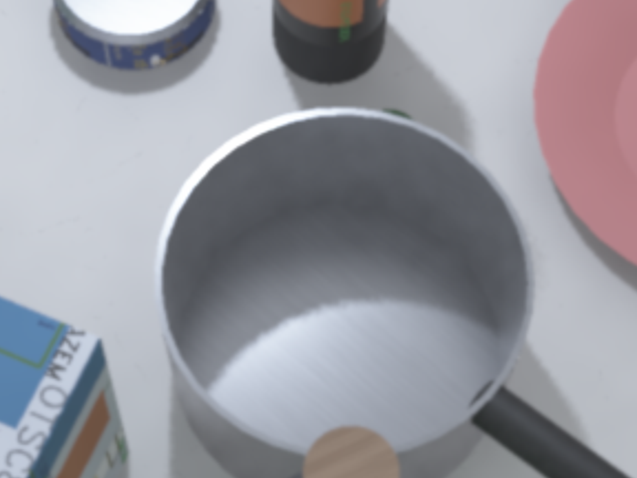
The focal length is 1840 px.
Relative to the camera, point (x=209, y=341) sits at a depth of 35.7 in.
Between point (x=69, y=392) and point (x=277, y=421), the one lying at greater depth is point (x=277, y=421).
Point (x=403, y=428) lies at roughly 35.1 in from the camera.
